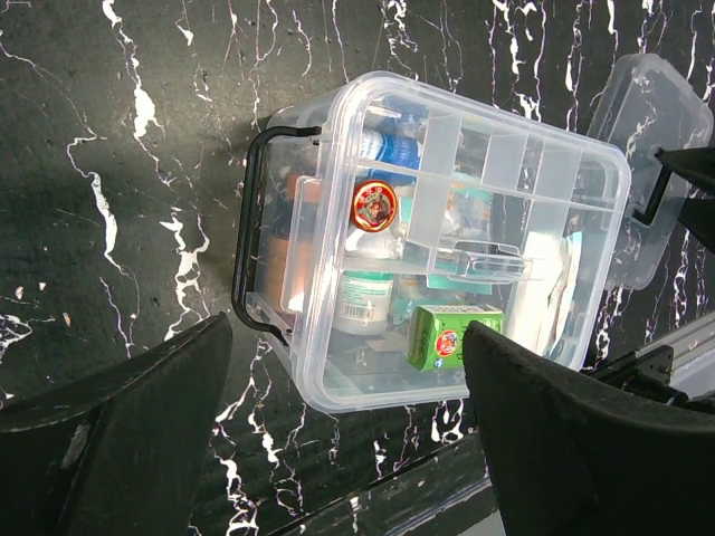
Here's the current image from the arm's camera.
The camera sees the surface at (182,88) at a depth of 26.5 cm.
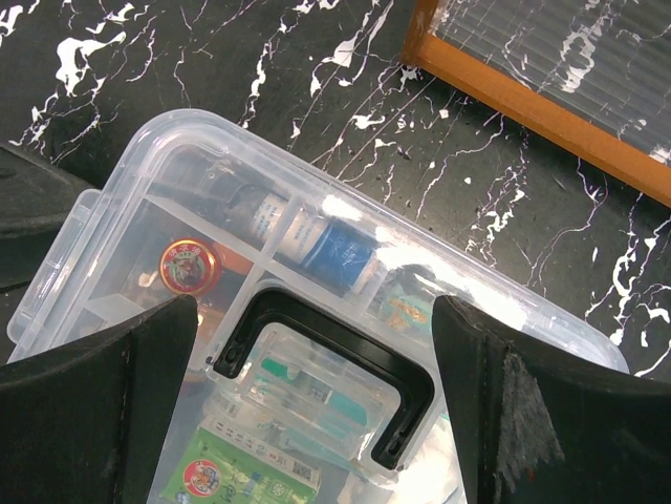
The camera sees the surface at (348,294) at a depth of 15.4 cm.
